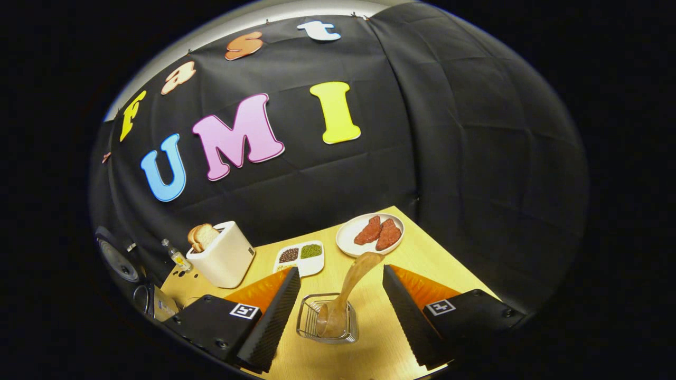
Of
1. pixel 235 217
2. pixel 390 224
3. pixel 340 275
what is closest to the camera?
pixel 340 275

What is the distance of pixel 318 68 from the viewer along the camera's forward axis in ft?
1.835

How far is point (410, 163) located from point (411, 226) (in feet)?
1.434

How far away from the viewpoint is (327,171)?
26.64 inches

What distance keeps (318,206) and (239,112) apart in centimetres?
55.4

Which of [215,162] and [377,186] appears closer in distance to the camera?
[215,162]

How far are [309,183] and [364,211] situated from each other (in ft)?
0.943

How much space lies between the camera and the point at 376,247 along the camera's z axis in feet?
1.319

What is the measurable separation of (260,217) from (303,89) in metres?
0.628

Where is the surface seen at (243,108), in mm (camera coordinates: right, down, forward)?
(-376, -378, 509)

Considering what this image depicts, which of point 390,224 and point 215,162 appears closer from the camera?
point 390,224

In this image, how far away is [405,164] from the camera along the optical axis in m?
0.765

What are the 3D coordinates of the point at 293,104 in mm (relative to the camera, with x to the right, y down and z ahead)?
(-183, -407, 575)

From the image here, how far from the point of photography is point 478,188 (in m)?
0.564

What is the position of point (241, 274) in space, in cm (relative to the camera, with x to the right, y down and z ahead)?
(-30.6, 28.2, 40.6)

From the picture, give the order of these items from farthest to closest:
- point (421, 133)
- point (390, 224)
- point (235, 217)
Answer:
1. point (421, 133)
2. point (235, 217)
3. point (390, 224)

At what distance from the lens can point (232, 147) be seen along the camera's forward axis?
535 mm

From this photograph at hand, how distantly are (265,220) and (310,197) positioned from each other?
8.55 inches

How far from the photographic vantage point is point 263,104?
20.99 inches

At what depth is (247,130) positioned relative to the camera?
538 millimetres

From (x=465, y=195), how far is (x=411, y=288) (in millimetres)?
756

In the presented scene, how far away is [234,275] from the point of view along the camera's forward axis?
0.373 meters

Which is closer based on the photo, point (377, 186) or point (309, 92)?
point (309, 92)
